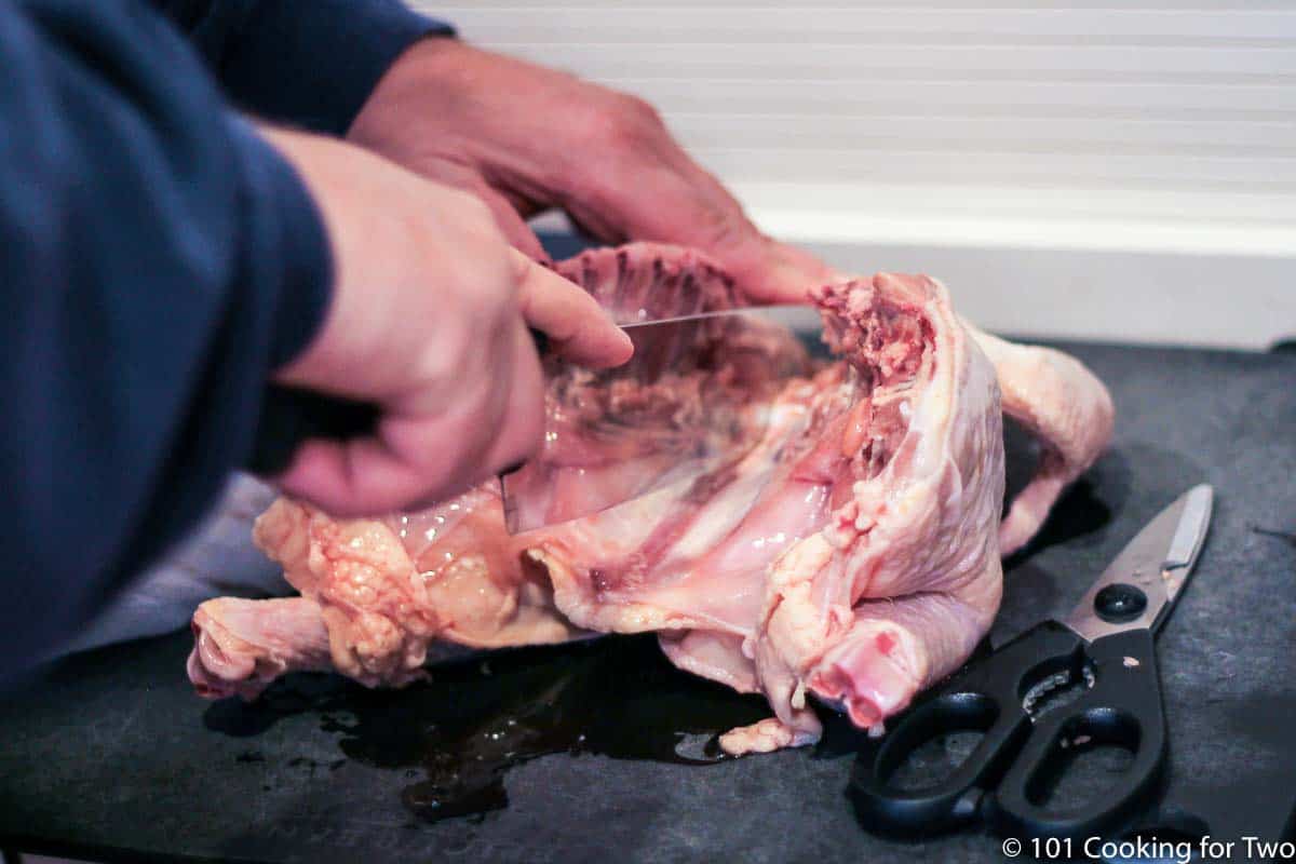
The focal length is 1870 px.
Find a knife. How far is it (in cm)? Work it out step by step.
Location: (624, 437)
Edges: (508, 526), (801, 306)
Size in pixels = sqrt((801 - 508)^2 + (526 - 306)^2) = 366 px
Physical size: about 12.3 cm
Distance from the camera = focal length * physical size / size in pixels = 1870 * 12.3 / 366 = 62.8 cm
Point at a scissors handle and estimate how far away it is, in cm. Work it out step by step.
Location: (1023, 740)
Edges: (856, 807), (1158, 686)
Size in pixels = sqrt((1158 - 856)^2 + (807 - 686)^2) = 325 px
Physical size: about 9.1 cm
Distance from the camera = focal length * physical size / size in pixels = 1870 * 9.1 / 325 = 52.4 cm
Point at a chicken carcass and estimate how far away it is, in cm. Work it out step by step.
Location: (727, 541)
Edges: (196, 632), (1109, 419)
Size in pixels = sqrt((1109 - 196)^2 + (632 - 419)^2) = 938 px
Physical size: about 29.3 cm
Distance from the camera = focal length * physical size / size in pixels = 1870 * 29.3 / 938 = 58.4 cm
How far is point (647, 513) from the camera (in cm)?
61.5
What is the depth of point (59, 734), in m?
0.603
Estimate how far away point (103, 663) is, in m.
0.637
